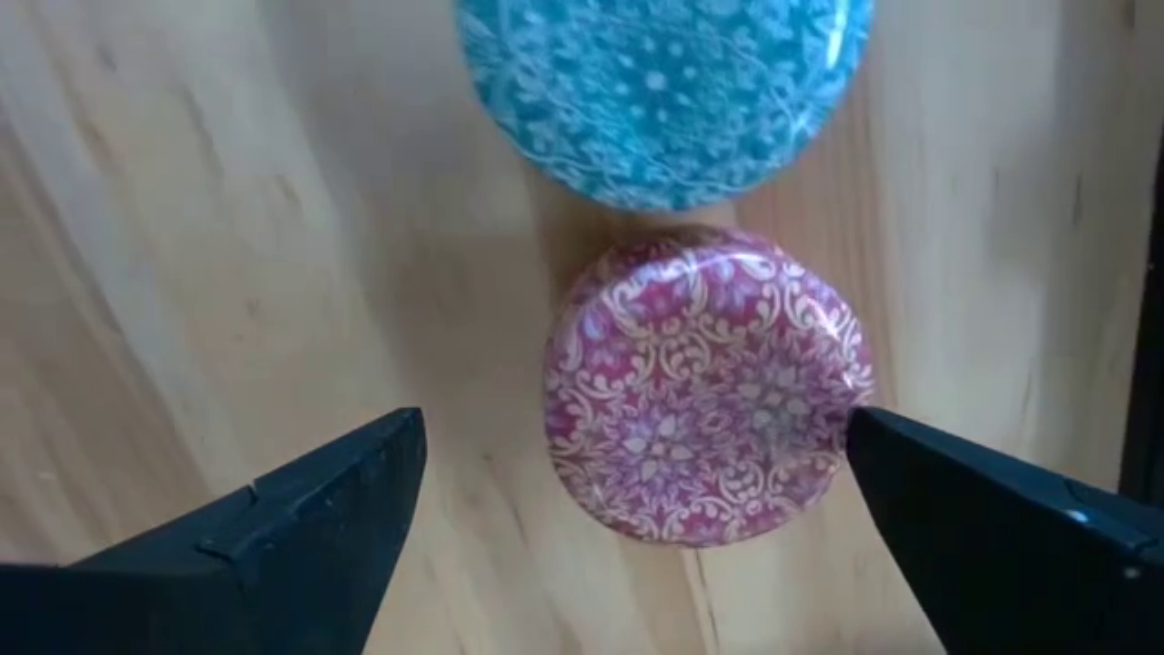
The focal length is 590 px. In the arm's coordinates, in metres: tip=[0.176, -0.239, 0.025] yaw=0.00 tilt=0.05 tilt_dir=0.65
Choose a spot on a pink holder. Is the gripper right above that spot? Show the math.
Pink holder: pixel (708, 386)
Where the gripper would land: (650, 427)
Error right in the image ≈ 0.011 m
Error up in the image ≈ 0.008 m
Image right, in the arm's axes = (cos(yaw), sin(yaw)) = (cos(0.00), sin(0.00)) = (1.000, 0.000)
Image up, in the arm's axes = (-sin(yaw), cos(yaw)) = (0.000, 1.000)
Move = error right × image right + error up × image up = 0.011 × (1.000, 0.000) + 0.008 × (0.000, 1.000) = (0.011, 0.008) m
Goal = tip + move = (0.176, -0.239) + (0.011, 0.008) = (0.187, -0.231) m
Distance to move = √(0.011² + 0.008²) = 0.014 m
Lined up (within 0.02 m)? 0.014 < 0.02, so yes
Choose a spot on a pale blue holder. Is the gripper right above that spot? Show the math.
Pale blue holder: pixel (659, 82)
Where the gripper would land: (650, 427)
Error right in the image ≈ -0.001 m
Error up in the image ≈ 0.059 m
Image right, in the arm's axes = (cos(yaw), sin(yaw)) = (cos(0.00), sin(0.00)) = (1.000, 0.000)
Image up, in the arm's axes = (-sin(yaw), cos(yaw)) = (0.000, 1.000)
Move = error right × image right + error up × image up = -0.001 × (1.000, 0.000) + 0.059 × (0.000, 1.000) = (-0.001, 0.059) m
Goal = tip + move = (0.176, -0.239) + (-0.001, 0.059) = (0.175, -0.180) m
Distance to move = √((-0.001)² + 0.059²) = 0.059 m
Lined up (within 0.02 m)? 0.059 ≥ 0.02, so no
